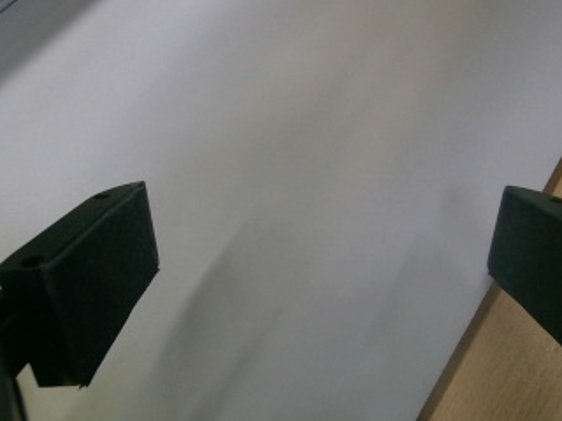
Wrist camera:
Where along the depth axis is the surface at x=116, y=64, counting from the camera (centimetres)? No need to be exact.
17 cm
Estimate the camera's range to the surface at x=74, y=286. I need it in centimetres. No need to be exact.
7 cm
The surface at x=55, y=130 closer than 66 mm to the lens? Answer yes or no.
no
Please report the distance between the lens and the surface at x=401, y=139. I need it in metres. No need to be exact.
0.13 m
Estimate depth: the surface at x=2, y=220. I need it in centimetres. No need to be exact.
14 cm
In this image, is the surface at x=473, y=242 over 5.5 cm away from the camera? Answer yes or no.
yes
